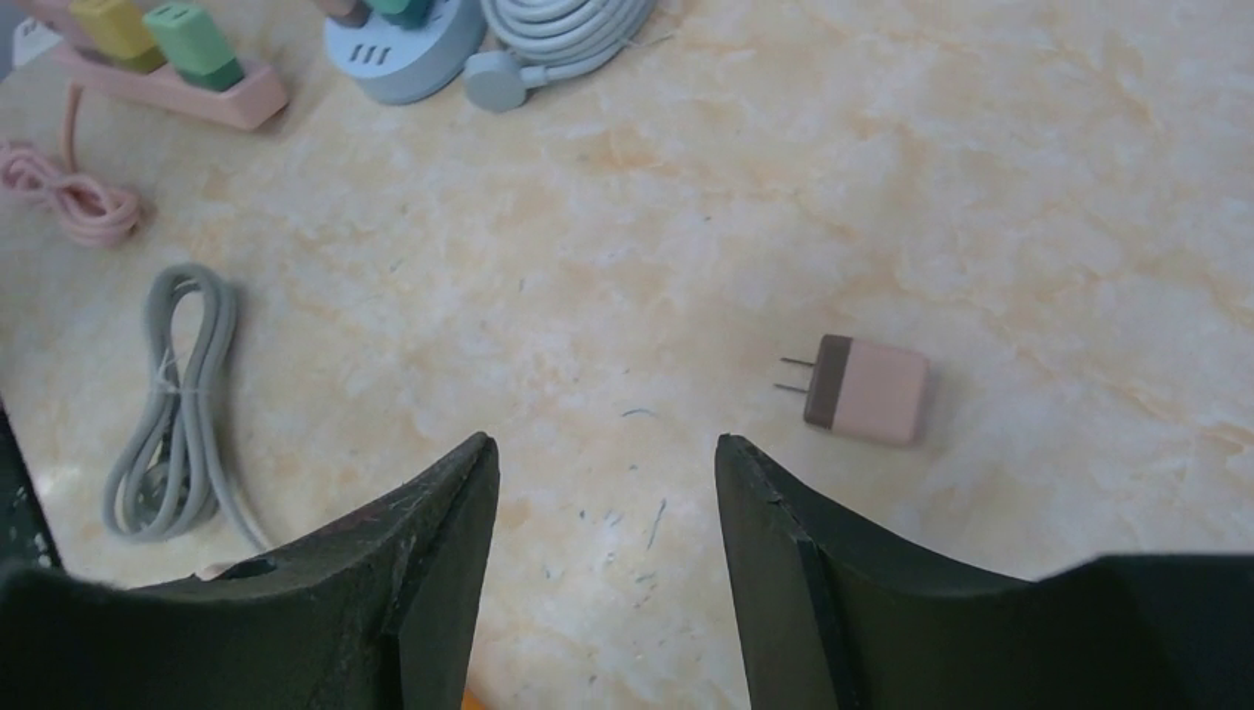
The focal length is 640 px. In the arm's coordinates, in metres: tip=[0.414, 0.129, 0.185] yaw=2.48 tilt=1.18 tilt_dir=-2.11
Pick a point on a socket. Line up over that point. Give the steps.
Socket: pixel (402, 62)
Going straight down, the gripper lands at: (718, 500)
Error right in the image ≈ -0.179 m
Error up in the image ≈ 0.267 m
Image right, in the arm's axes = (cos(yaw), sin(yaw)) = (cos(2.48), sin(2.48)) = (-0.789, 0.614)
Image up, in the arm's axes = (-sin(yaw), cos(yaw)) = (-0.614, -0.789)
Move = error right * image right + error up * image up = -0.179 * (-0.789, 0.614) + 0.267 * (-0.614, -0.789) = (-0.023, -0.321) m
Target = tip + move = (0.414, 0.129) + (-0.023, -0.321) = (0.391, -0.192) m
Distance to move = sqrt((-0.023)^2 + (-0.321)^2) = 0.322 m
Lined up already (within 0.02 m)? 0.322 >= 0.02, so no
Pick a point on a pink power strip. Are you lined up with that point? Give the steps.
Pink power strip: pixel (250, 102)
Going straight down, the gripper lands at: (718, 500)
Error right in the image ≈ -0.307 m
Error up in the image ≈ 0.273 m
Image right, in the arm's axes = (cos(yaw), sin(yaw)) = (cos(2.48), sin(2.48)) = (-0.789, 0.614)
Image up, in the arm's axes = (-sin(yaw), cos(yaw)) = (-0.614, -0.789)
Move = error right * image right + error up * image up = -0.307 * (-0.789, 0.614) + 0.273 * (-0.614, -0.789) = (0.075, -0.404) m
Target = tip + move = (0.414, 0.129) + (0.075, -0.404) = (0.489, -0.275) m
Distance to move = sqrt(0.075^2 + (-0.404)^2) = 0.411 m
Lined up (within 0.02 m)? 0.411 >= 0.02, so no
